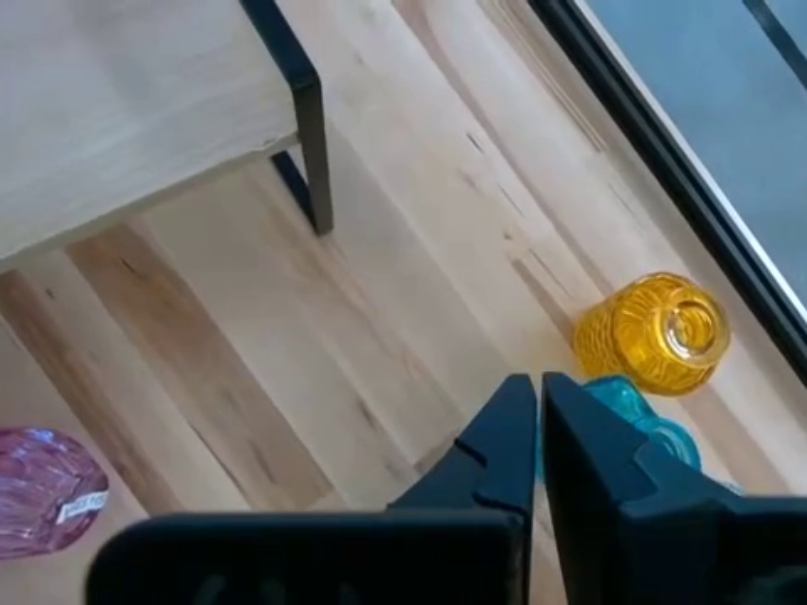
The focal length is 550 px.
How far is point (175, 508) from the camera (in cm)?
30.8
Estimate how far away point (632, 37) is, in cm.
150.6
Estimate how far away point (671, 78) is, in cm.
151.5
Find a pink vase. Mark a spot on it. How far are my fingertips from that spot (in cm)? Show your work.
Where the fingertips would meet: pixel (537, 394), depth ≈ 10.9 cm
Pink vase: pixel (21, 478), depth ≈ 25.1 cm
Ahead = object depth - fingertip depth = 25.1 - 10.9 = 14.2 cm
Right of the fingertips ≈ -22.7 cm
Down from the fingertips ≈ 6.4 cm
Total distance = √(ahead² + right² + down²) = √(14.2² + (-22.7)² + 6.4²) = 27.5 cm
